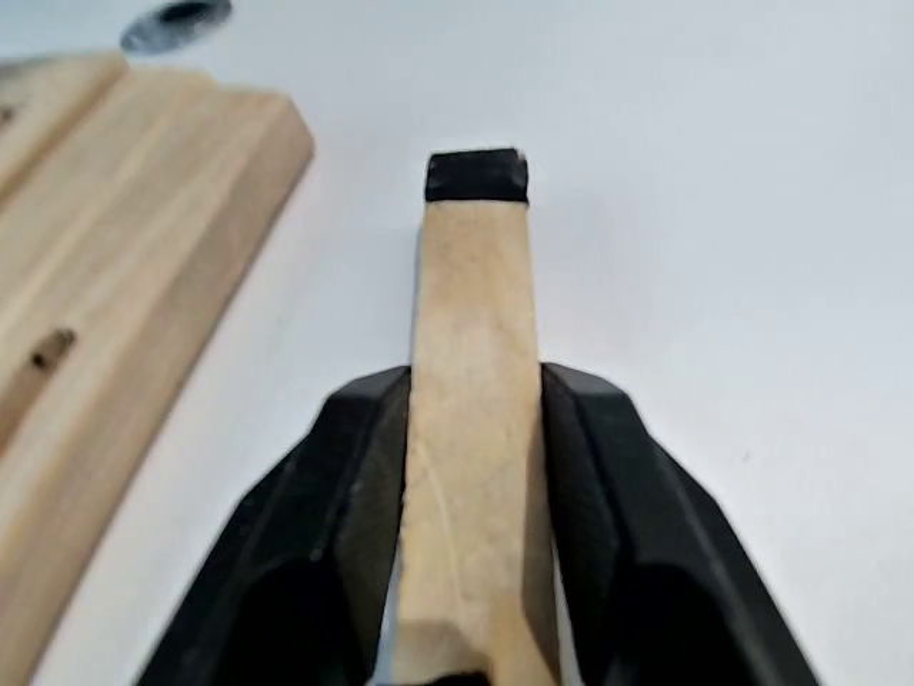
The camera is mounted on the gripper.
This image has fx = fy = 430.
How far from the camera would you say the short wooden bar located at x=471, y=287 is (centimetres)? 10.3 centimetres
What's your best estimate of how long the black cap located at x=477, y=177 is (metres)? 0.027 metres
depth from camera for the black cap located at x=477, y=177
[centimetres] 11.7 centimetres
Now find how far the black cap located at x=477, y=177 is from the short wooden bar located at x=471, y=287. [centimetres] 3.5 centimetres
